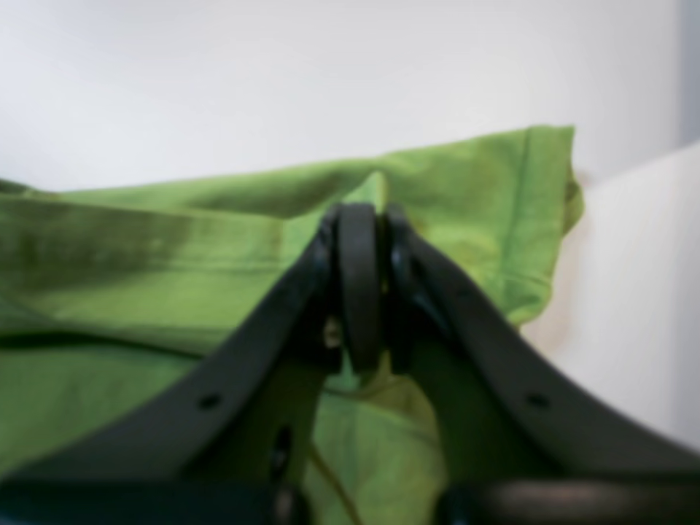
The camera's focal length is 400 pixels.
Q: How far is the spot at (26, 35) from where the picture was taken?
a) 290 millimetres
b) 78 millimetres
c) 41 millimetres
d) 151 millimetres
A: d)
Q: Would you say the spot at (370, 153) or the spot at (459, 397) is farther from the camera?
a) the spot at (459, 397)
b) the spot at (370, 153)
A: b)
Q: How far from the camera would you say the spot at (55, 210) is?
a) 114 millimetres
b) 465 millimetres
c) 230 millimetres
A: a)
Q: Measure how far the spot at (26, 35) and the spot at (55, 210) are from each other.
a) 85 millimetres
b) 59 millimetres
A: a)
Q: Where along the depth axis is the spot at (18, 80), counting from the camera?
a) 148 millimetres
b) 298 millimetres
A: a)
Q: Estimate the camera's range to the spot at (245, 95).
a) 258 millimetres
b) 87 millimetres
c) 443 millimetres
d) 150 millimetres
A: d)
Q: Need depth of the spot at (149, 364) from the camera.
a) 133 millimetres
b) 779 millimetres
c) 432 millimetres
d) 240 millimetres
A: a)
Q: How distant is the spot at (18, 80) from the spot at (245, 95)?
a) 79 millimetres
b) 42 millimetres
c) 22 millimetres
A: a)
